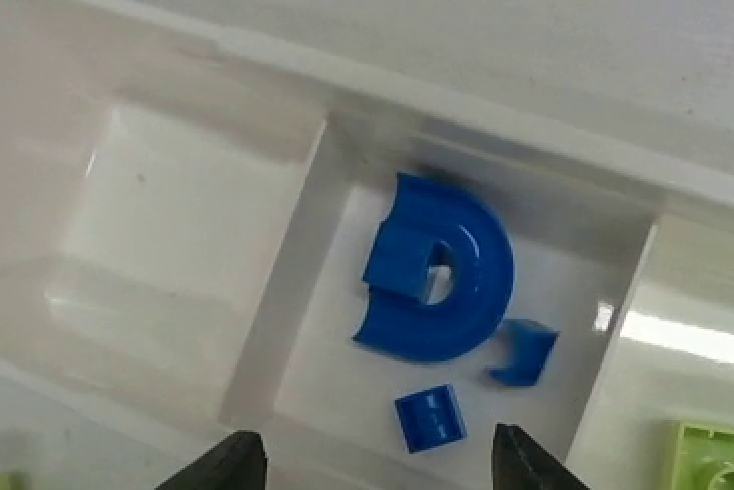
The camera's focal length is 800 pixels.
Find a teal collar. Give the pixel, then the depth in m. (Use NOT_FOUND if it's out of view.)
NOT_FOUND
Would you say the white tray at (1, 157) is left or right of the gripper? (Use NOT_FOUND if it's out of view.)
left
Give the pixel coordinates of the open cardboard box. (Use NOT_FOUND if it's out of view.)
NOT_FOUND
